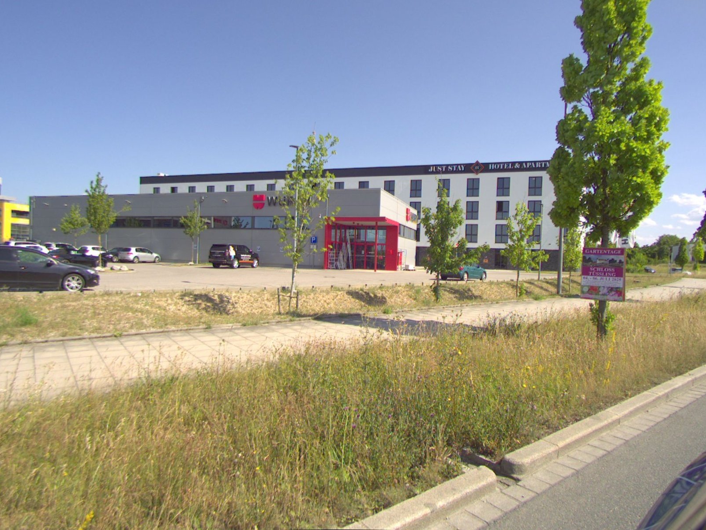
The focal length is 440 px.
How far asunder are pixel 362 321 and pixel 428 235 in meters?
10.4

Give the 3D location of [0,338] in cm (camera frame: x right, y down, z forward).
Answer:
(-519, 104, 629)

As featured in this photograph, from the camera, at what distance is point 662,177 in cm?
711

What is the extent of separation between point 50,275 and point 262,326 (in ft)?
33.0

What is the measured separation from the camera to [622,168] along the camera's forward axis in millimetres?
7491

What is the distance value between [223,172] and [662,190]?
7575cm

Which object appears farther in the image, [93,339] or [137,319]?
[137,319]

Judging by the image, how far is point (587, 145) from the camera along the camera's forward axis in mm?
7170

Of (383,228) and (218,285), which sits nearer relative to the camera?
(218,285)

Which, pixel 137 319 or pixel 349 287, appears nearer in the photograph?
pixel 137 319

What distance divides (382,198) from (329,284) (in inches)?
650

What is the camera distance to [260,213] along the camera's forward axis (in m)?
39.9

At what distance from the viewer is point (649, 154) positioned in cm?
677

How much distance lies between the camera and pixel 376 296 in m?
20.3

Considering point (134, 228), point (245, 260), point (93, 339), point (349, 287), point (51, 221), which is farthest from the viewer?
point (51, 221)

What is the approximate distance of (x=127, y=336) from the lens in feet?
21.8

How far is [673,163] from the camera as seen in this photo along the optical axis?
23.2 ft

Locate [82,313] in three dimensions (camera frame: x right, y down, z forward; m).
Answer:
(-5.57, 0.96, 8.86)

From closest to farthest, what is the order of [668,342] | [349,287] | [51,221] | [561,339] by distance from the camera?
[668,342], [561,339], [349,287], [51,221]

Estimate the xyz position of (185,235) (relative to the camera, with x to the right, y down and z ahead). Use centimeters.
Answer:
(-1657, -278, 4272)

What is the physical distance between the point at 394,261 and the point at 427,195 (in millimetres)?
27359

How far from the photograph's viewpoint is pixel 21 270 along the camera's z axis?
13406mm

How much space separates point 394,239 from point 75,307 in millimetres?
31716
